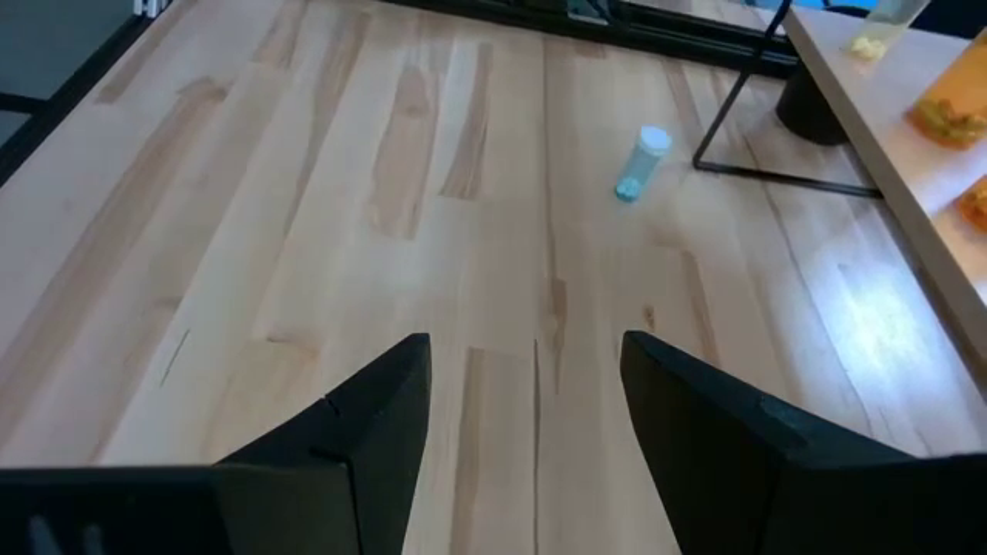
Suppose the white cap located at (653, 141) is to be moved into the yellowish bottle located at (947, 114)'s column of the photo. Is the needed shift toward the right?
yes
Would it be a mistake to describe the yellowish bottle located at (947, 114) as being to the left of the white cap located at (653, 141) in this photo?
yes
